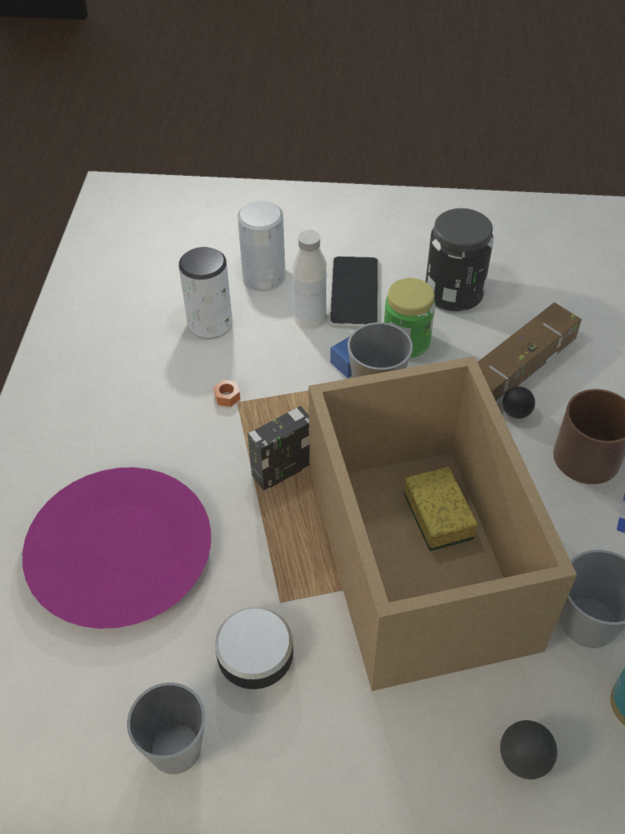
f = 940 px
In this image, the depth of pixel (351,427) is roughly 1.1 m.
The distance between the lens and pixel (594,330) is 1.4 m.
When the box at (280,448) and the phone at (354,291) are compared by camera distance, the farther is the phone.
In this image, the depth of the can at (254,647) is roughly 1.0 m.
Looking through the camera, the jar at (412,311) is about 1.3 m away.
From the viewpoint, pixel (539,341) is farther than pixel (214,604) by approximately 0.2 m.
